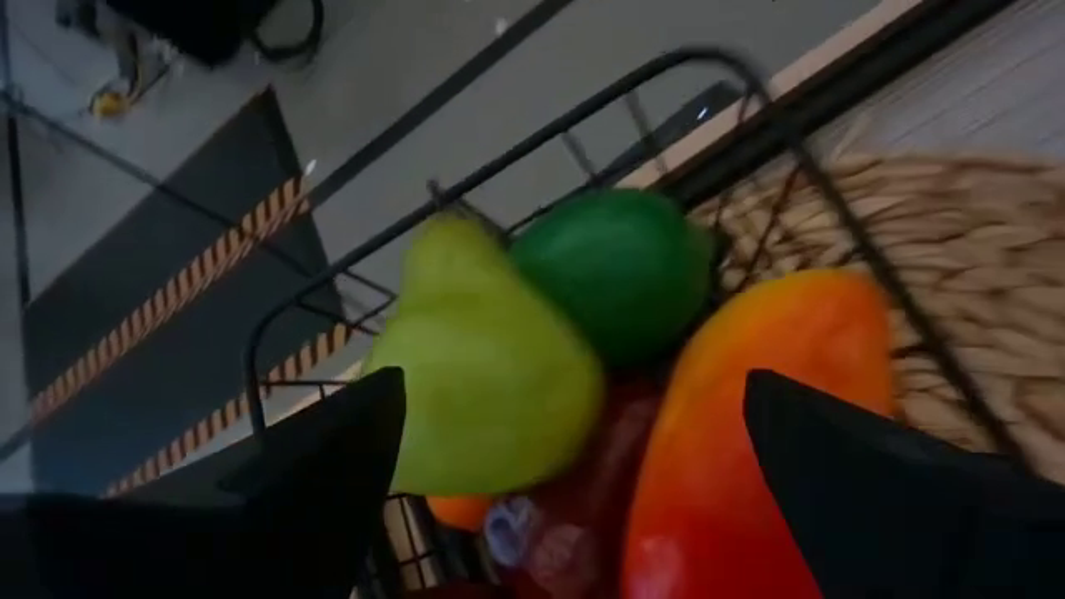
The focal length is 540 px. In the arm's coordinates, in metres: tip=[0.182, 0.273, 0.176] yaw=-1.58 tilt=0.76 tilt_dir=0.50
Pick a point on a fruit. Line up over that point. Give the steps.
Fruit: pixel (801, 326)
Where the gripper would land: (707, 438)
Offset right in the picture ≈ 0.042 m
Offset up in the picture ≈ 0.019 m
Picture right, in the arm's axes = (cos(yaw), sin(yaw)) = (cos(-1.58), sin(-1.58)) = (-0.009, -1.000)
Picture up, in the arm's axes = (-sin(yaw), cos(yaw)) = (1.000, -0.009)
Move = offset right · picture right + offset up · picture up = 0.042 · (-0.009, -1.000) + 0.019 · (1.000, -0.009) = (0.019, -0.042) m
Goal = tip + move = (0.182, 0.273) + (0.019, -0.042) = (0.201, 0.231) m
Length of the move = √(0.019² + (-0.042)²) = 0.046 m
Already lined up (within 0.02 m)? 0.046 ≥ 0.02, so no
